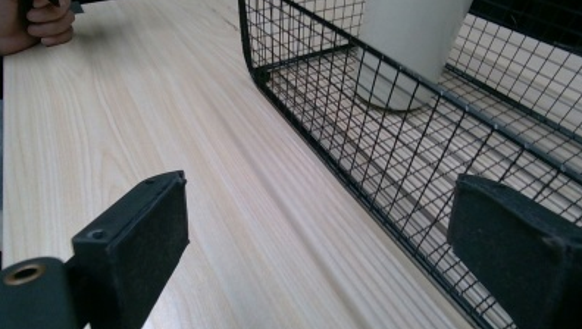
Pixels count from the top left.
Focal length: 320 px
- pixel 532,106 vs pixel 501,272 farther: pixel 532,106
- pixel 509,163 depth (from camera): 25.6cm
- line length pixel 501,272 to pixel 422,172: 18.1cm
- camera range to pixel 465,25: 44.8cm
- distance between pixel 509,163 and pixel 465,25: 28.2cm
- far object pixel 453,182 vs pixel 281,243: pixel 453,182
